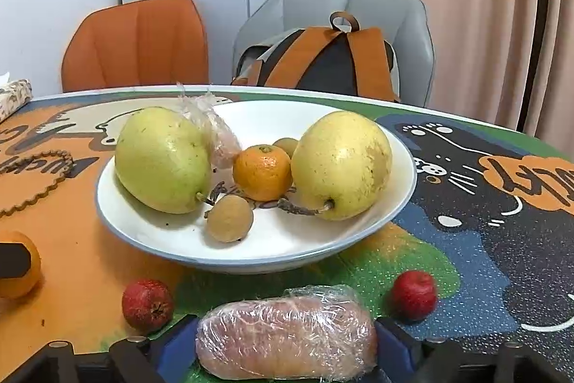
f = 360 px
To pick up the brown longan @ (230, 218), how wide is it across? The brown longan @ (230, 218) is approximately 2.4 cm in width.
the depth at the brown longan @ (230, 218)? The range from the camera to the brown longan @ (230, 218) is 19.9 cm.
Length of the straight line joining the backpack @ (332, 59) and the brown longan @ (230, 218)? The vector from the backpack @ (332, 59) to the brown longan @ (230, 218) has a length of 58.7 cm.
